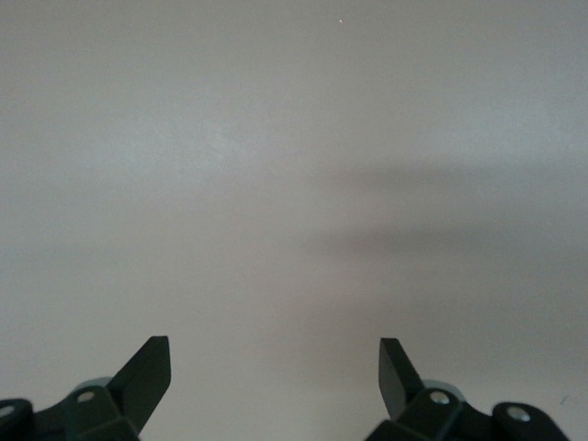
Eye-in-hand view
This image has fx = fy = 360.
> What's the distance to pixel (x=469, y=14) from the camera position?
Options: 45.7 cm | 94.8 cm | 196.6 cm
45.7 cm
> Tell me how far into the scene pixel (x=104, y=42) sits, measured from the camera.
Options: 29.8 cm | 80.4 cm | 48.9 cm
48.9 cm
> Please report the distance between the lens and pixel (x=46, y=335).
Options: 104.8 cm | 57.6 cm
57.6 cm
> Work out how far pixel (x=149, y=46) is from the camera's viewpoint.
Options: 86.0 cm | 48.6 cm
48.6 cm
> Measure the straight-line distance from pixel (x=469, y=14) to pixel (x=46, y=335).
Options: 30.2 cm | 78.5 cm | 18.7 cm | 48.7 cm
78.5 cm
